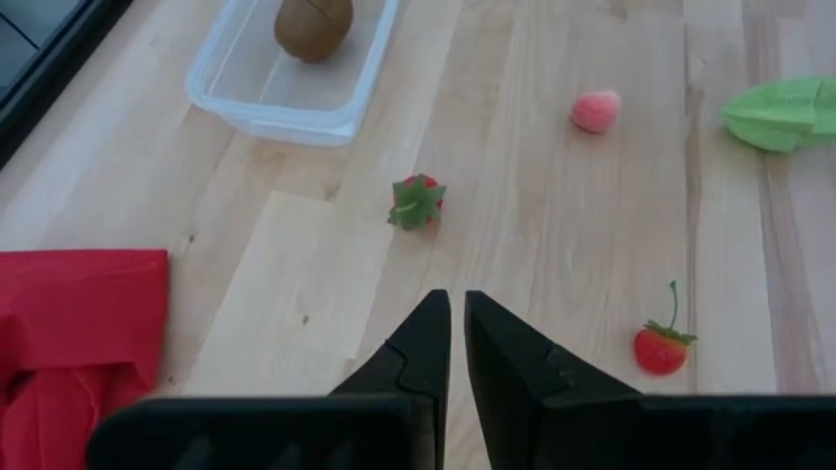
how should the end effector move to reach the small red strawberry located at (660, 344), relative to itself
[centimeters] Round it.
right: 12, then down: 8, then forward: 10
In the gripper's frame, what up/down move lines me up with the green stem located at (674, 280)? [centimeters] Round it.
down: 6
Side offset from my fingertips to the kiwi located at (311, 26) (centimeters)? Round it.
left: 9
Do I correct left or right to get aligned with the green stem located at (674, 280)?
right
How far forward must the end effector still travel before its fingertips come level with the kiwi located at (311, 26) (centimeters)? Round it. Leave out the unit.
25
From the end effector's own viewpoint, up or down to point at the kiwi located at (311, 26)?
up
